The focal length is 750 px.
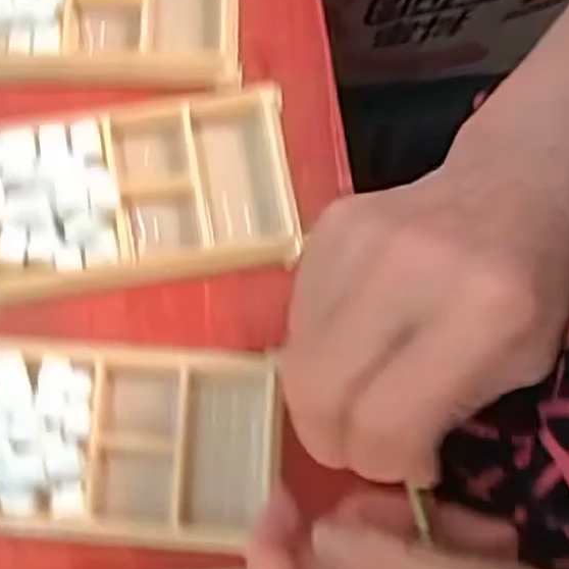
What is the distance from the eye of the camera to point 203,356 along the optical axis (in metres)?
0.302

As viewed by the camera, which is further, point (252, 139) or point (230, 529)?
point (252, 139)

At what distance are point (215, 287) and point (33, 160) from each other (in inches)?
3.62

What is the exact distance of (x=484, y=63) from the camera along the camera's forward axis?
114.7 centimetres

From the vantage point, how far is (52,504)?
269mm

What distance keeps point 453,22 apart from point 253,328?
814 millimetres

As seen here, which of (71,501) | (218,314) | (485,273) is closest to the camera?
(485,273)

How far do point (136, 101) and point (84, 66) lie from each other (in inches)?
1.04

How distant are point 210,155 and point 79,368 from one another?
0.370 feet

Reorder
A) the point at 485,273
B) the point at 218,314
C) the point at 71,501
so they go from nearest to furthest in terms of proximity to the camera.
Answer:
the point at 485,273 → the point at 71,501 → the point at 218,314

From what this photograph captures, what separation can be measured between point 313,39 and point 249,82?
0.035 meters

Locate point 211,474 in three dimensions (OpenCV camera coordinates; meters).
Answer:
(-0.029, 0.076, 0.293)

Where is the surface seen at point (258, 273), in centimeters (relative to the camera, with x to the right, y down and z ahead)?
(-1.2, -0.3, 31.9)

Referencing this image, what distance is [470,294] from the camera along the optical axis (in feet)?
0.662

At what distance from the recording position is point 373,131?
21.03 inches

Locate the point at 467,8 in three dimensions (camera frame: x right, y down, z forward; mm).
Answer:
(206, -318, 1003)

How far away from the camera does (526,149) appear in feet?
0.828

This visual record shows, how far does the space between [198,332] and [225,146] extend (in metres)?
0.084

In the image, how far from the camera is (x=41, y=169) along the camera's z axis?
0.309 meters

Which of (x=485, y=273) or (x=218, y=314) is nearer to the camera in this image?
(x=485, y=273)

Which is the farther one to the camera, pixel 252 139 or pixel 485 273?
pixel 252 139

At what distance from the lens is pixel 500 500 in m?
0.307

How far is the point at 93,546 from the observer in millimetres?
277
